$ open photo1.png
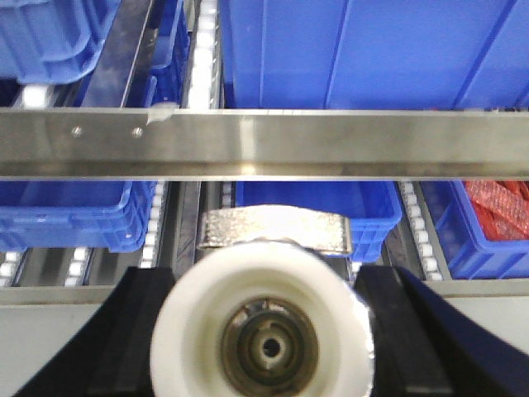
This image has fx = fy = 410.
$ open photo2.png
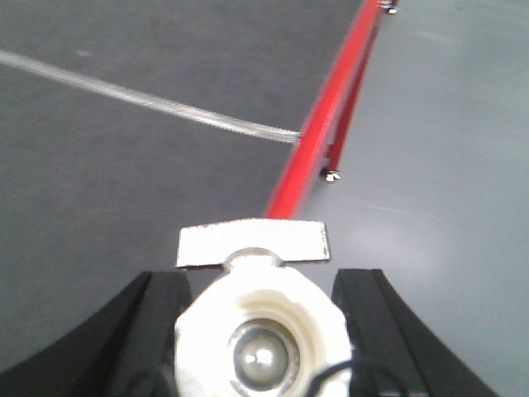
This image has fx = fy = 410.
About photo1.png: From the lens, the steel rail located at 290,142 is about 41.0 cm away.
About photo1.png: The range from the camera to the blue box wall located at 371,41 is 35.5 cm.
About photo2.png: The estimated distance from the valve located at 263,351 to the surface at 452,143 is 187.0 cm.
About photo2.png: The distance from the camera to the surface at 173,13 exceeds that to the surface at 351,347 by 71.6 cm.
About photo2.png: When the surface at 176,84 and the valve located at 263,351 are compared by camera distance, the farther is the surface at 176,84.
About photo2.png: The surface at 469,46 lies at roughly 211.7 cm from the camera.
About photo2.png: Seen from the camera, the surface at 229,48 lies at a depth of 76.1 cm.
